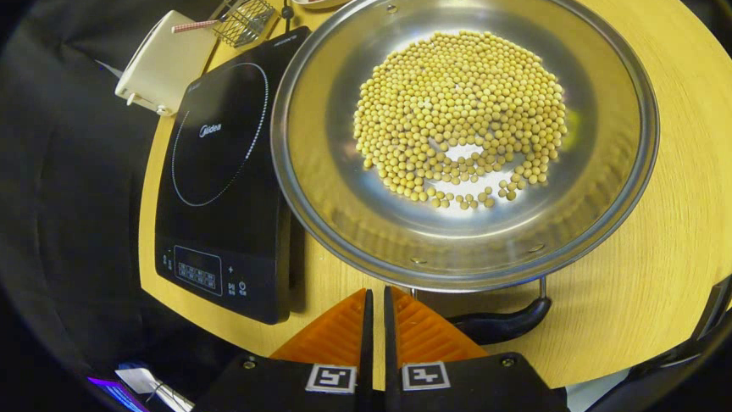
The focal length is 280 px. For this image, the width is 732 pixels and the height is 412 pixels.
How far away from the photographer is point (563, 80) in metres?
0.149

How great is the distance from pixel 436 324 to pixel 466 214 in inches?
3.92

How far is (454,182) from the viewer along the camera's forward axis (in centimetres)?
18.9

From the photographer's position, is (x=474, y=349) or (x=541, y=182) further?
(x=541, y=182)

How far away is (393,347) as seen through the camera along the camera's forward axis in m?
0.090

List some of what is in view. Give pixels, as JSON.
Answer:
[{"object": "black handle", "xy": [504, 325]}, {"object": "flat black glass induction cooktop", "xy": [222, 180]}, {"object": "wooden table", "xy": [686, 147]}]

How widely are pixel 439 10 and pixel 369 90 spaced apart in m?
0.116

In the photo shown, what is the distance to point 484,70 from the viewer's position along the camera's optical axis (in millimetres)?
182

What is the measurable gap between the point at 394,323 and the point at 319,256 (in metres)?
0.151

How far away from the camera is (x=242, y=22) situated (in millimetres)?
306

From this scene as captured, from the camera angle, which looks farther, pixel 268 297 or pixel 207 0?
pixel 207 0

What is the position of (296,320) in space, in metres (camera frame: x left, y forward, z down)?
(0.071, 0.249, 0.134)

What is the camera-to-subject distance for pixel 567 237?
120 mm

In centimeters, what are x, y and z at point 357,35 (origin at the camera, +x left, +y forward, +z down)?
(0.9, 20.4, -17.8)

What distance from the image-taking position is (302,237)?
0.840 feet

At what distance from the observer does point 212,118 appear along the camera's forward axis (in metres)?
0.278

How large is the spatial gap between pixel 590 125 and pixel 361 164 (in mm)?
186

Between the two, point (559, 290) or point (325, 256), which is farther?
point (325, 256)
